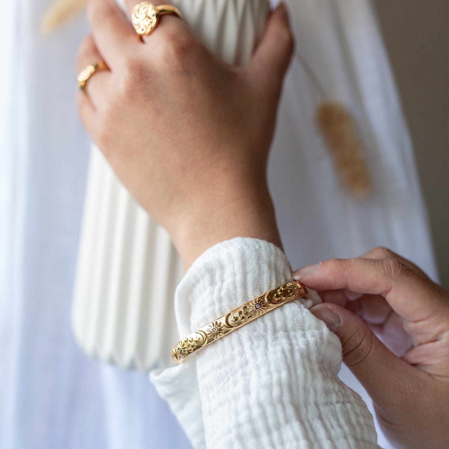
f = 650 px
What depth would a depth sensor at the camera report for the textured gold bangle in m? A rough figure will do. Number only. 0.27
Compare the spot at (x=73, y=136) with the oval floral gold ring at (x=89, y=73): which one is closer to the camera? oval floral gold ring at (x=89, y=73)
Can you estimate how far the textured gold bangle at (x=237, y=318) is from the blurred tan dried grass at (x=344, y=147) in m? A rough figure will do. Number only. 0.17
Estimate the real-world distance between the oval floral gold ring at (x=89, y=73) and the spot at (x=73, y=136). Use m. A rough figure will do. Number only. 0.11
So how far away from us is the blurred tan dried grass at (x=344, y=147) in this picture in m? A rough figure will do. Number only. 0.41
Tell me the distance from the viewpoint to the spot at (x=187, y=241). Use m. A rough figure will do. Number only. 0.30
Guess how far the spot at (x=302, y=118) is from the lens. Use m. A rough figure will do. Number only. 0.44
